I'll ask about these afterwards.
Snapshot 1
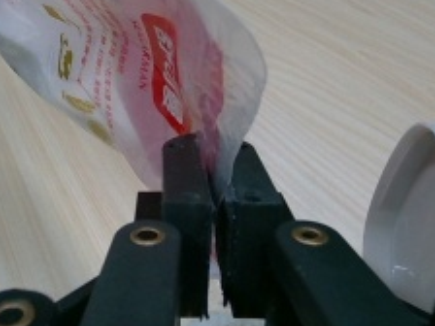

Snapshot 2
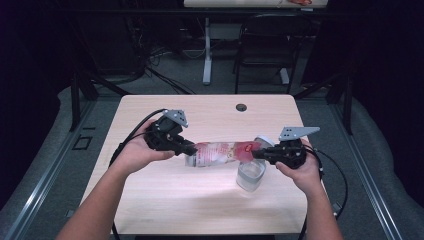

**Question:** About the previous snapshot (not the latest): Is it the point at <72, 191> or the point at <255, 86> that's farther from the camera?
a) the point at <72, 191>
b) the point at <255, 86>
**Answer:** a

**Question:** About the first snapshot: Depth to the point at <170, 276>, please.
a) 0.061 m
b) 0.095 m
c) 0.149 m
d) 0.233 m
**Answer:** a

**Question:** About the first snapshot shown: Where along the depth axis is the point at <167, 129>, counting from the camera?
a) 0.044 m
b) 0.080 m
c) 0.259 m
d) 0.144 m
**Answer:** d

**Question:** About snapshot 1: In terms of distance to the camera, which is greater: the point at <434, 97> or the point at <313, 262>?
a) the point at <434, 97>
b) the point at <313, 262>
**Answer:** a

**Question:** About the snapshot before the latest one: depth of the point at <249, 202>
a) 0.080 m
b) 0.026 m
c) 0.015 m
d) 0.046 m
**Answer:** a

